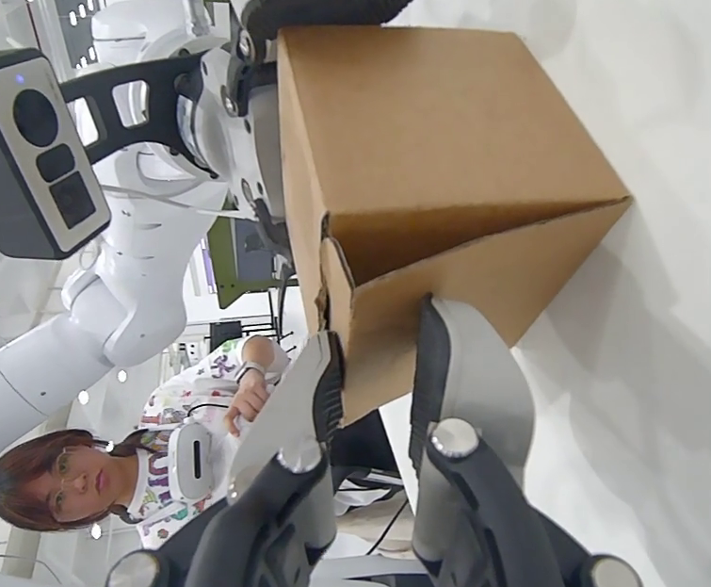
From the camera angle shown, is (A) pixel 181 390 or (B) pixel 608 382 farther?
(A) pixel 181 390

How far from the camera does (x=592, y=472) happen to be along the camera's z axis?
0.437 feet

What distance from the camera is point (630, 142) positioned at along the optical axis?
109 mm

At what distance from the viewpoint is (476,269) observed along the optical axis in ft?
0.365

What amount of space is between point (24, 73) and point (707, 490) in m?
0.249

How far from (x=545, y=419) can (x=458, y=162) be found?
10.3 cm

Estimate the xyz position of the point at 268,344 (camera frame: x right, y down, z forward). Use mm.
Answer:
(-187, 106, 966)

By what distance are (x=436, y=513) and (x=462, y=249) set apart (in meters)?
0.058

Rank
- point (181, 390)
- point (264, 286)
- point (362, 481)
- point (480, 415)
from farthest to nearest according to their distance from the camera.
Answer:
1. point (264, 286)
2. point (181, 390)
3. point (362, 481)
4. point (480, 415)

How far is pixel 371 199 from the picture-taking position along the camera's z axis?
10.3cm

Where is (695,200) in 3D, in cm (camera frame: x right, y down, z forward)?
(7.5, -2.1, 9.2)

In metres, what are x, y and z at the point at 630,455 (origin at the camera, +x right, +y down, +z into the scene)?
(0.078, 0.046, 0.117)

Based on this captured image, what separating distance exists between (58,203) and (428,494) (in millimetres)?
182

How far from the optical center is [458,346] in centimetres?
9.5

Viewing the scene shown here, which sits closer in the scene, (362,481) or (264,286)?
(362,481)

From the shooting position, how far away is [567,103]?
130 mm

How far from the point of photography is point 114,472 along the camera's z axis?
906 millimetres

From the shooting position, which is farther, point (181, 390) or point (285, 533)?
point (181, 390)

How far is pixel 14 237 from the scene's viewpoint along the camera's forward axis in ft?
0.612

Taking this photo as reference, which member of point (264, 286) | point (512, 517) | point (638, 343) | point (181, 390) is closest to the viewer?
point (512, 517)

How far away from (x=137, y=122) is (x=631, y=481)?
0.248m

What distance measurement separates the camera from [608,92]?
0.377 ft
